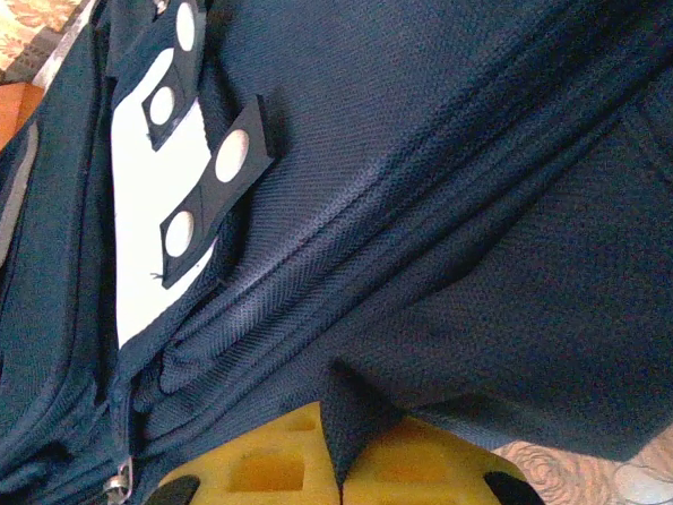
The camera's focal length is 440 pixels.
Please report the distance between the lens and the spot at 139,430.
14.1 cm

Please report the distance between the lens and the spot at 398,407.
8.0 cm

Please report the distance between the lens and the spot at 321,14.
10.8 cm

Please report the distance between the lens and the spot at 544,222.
8.0 cm

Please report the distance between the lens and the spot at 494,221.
8.3 cm

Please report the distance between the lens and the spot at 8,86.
47.6 cm

